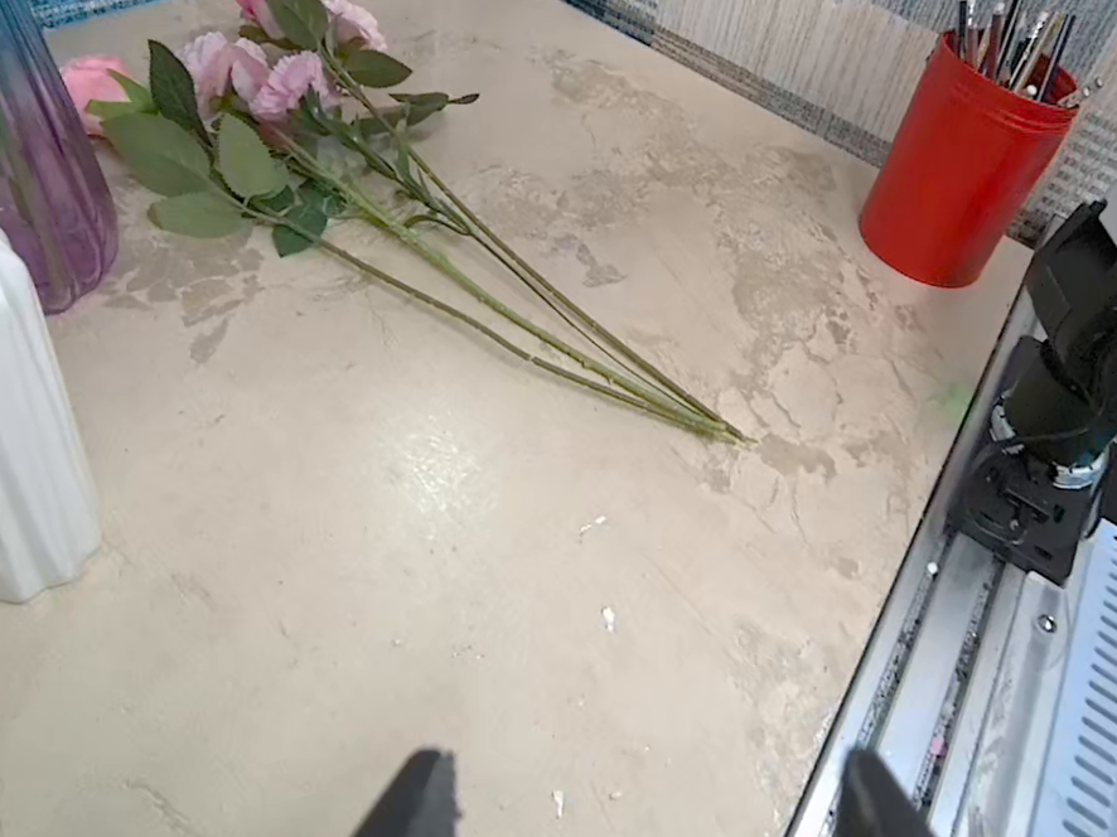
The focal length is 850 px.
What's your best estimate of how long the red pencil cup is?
149 mm.
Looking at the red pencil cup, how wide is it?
103 mm.
